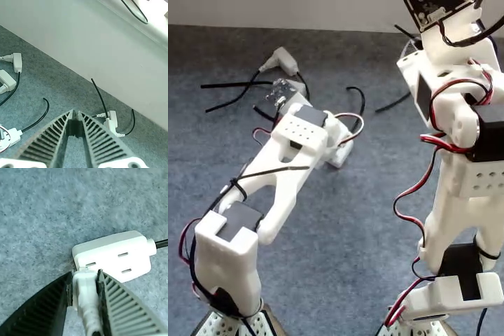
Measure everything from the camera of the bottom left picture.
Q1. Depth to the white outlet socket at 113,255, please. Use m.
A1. It's roughly 0.141 metres from the lens.

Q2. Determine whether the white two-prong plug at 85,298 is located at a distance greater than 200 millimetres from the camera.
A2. Nope

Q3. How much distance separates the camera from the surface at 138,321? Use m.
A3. About 0.088 metres.

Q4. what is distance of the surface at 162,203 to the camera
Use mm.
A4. Estimated at 155 millimetres.

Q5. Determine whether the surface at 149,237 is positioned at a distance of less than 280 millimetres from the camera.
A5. Yep

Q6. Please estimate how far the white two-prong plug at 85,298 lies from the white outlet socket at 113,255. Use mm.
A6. Around 40 millimetres.

